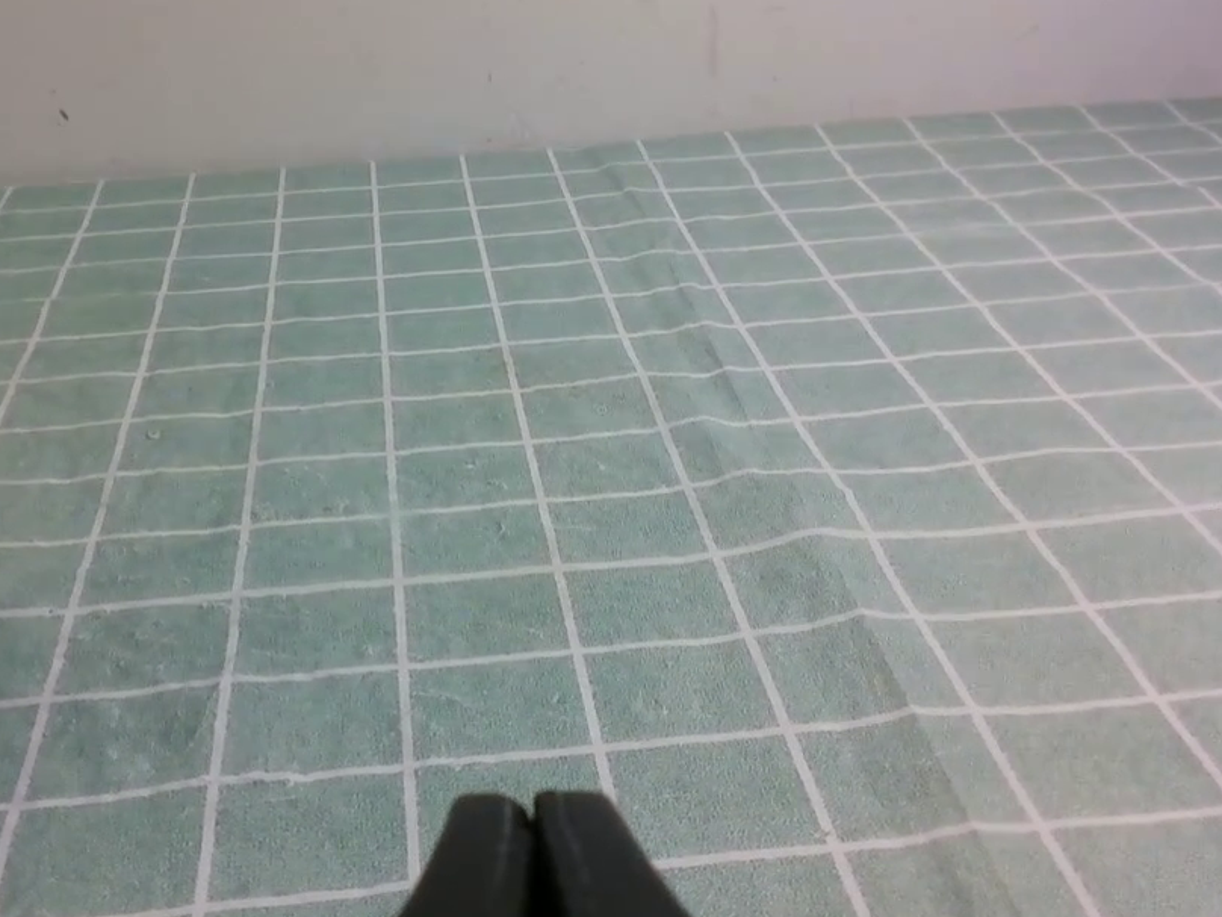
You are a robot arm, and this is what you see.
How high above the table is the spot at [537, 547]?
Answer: 0.000 m
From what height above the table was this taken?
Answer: 0.238 m
